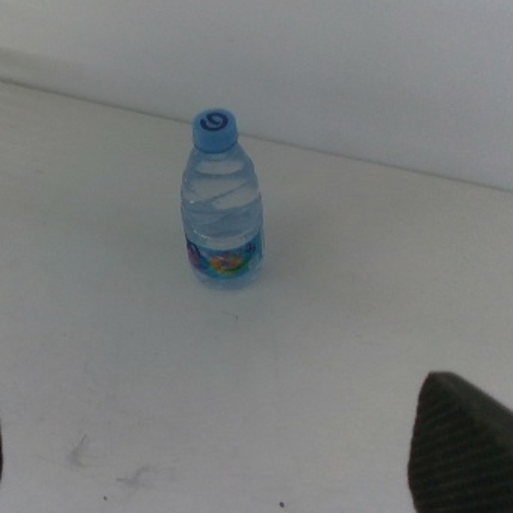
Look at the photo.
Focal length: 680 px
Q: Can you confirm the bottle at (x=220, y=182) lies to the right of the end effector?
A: Yes.
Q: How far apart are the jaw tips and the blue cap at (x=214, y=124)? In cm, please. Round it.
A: 37cm.
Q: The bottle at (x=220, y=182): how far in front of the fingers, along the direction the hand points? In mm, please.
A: 375mm.
